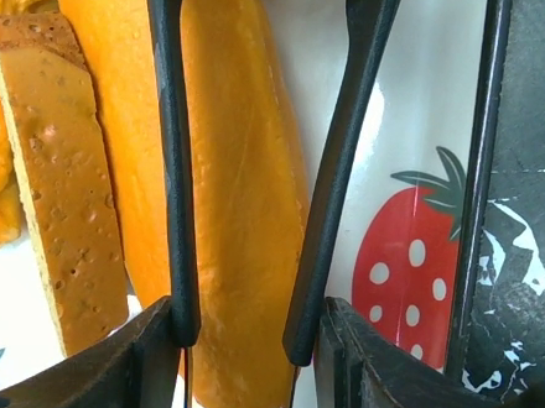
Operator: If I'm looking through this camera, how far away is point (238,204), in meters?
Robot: ~0.153 m
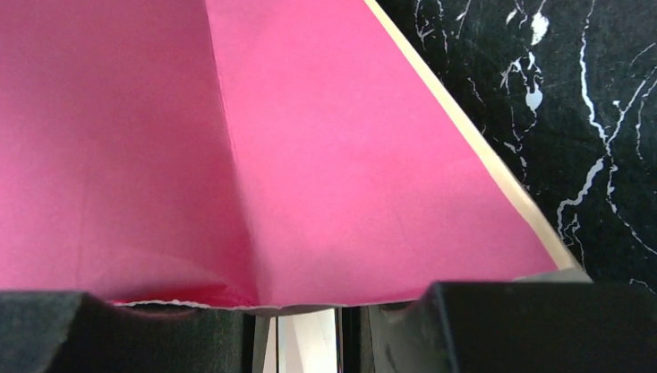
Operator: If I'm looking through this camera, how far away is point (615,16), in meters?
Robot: ~0.103 m
